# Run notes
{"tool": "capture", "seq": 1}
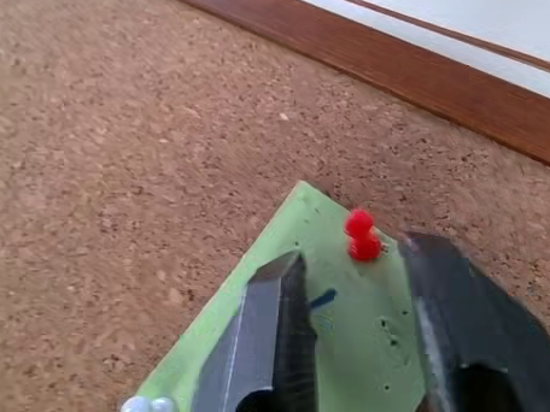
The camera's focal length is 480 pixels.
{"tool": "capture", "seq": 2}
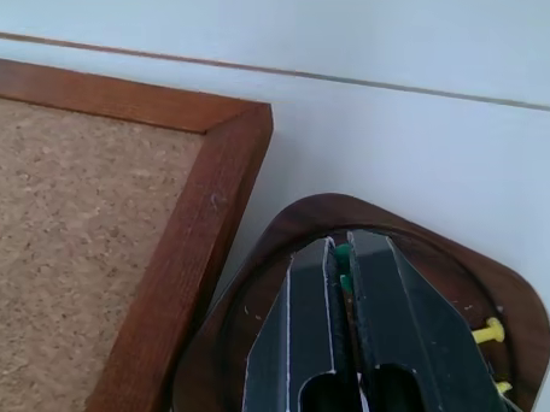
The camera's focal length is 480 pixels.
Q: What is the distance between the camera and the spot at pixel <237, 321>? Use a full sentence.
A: The spot at pixel <237, 321> is at a depth of 133 millimeters.
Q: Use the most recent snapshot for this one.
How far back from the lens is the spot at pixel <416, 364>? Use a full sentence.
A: The distance from the camera to the spot at pixel <416, 364> is 60 millimeters.
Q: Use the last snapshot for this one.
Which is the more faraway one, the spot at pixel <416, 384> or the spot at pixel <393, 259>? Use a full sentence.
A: Of the spot at pixel <416, 384> and the spot at pixel <393, 259>, the one with the larger depth is the spot at pixel <393, 259>.
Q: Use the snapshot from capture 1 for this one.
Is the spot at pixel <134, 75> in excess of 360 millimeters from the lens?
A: No.
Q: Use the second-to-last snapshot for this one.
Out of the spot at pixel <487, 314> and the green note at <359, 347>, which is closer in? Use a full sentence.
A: Depth-wise, of the spot at pixel <487, 314> and the green note at <359, 347>, the nearer is the spot at pixel <487, 314>.
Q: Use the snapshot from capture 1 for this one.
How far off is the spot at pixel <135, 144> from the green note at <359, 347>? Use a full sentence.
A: From the green note at <359, 347> to the spot at pixel <135, 144> it is 89 millimeters.
